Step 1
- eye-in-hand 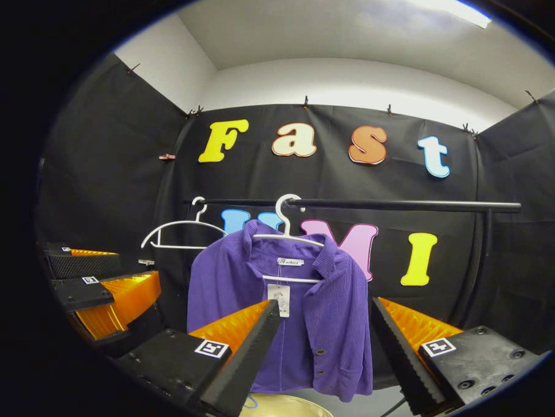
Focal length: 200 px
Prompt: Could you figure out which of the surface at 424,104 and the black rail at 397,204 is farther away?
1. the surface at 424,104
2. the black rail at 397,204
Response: 1. the surface at 424,104

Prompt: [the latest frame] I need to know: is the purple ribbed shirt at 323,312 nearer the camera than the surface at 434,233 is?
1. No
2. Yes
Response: 2. Yes

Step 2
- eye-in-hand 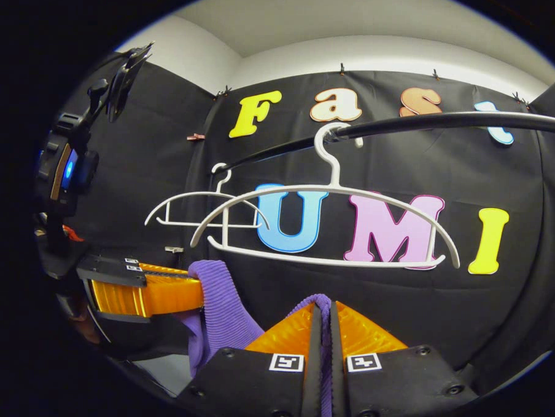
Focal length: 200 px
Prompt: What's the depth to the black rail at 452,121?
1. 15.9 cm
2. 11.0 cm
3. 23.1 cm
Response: 2. 11.0 cm

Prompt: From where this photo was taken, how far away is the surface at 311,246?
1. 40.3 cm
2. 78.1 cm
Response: 2. 78.1 cm

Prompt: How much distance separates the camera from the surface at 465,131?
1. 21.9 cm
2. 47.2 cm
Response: 2. 47.2 cm

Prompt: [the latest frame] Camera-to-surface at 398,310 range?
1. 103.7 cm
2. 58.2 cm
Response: 2. 58.2 cm

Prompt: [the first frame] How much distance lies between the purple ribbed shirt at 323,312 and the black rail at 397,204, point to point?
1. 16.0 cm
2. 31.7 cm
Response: 2. 31.7 cm

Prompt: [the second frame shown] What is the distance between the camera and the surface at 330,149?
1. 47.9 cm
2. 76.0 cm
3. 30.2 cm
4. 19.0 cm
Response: 2. 76.0 cm

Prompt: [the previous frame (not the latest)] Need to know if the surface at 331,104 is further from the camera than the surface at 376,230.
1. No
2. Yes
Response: 2. Yes

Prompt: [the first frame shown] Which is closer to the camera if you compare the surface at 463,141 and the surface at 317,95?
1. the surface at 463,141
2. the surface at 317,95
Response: 1. the surface at 463,141

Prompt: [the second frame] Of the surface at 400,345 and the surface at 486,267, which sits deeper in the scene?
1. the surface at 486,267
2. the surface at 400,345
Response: 1. the surface at 486,267

